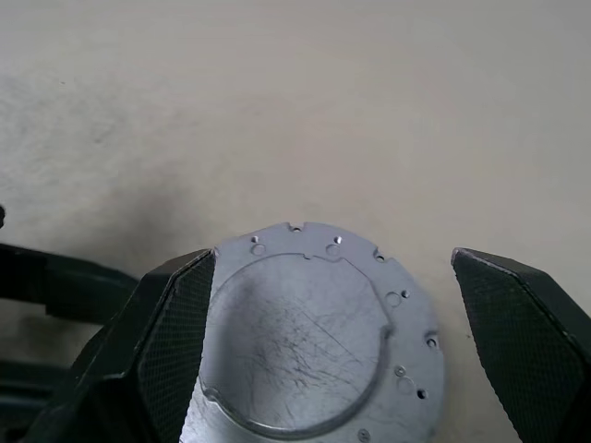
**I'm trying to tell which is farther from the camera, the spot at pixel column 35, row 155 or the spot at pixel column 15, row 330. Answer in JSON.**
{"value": "spot at pixel column 35, row 155"}

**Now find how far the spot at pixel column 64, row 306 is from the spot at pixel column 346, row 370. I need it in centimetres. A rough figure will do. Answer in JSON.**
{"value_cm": 11}

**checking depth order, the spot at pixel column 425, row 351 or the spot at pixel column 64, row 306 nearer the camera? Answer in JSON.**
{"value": "spot at pixel column 425, row 351"}

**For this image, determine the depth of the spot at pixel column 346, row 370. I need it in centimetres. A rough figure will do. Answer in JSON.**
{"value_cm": 10}

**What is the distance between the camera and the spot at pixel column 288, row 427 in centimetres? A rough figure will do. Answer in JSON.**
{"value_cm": 9}

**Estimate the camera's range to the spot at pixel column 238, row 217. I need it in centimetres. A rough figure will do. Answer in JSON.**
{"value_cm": 19}

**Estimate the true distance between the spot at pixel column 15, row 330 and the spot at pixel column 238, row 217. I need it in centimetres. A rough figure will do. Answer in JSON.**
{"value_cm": 11}

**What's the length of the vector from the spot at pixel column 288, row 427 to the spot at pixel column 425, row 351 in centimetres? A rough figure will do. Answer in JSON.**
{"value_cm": 4}

